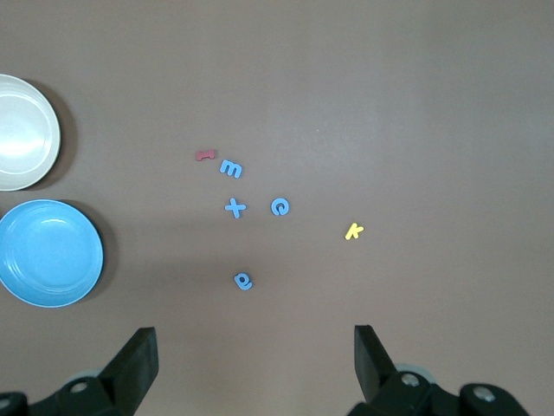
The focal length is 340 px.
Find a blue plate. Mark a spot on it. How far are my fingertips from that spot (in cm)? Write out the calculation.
Where the fingertips would meet: pixel (256, 331), depth ≈ 16.4 cm
Blue plate: pixel (50, 244), depth ≈ 61.3 cm
Ahead = object depth - fingertip depth = 61.3 - 16.4 = 44.9 cm
Right of the fingertips ≈ -41.1 cm
Down from the fingertips ≈ 0.6 cm
Straight-line distance = sqrt(ahead^2 + right^2 + down^2) = sqrt(44.9^2 + (-41.1)^2 + 0.6^2) = 60.9 cm
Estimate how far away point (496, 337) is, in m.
0.644
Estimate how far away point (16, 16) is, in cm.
57.8
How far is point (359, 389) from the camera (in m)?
0.653
